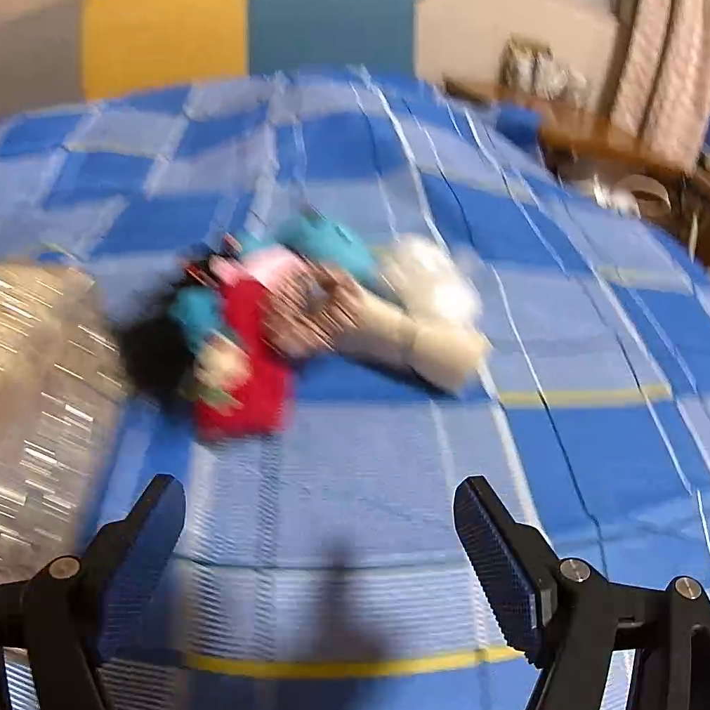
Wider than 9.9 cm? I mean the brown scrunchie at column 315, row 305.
no
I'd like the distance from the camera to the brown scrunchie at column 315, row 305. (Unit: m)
Maybe 0.238 m.
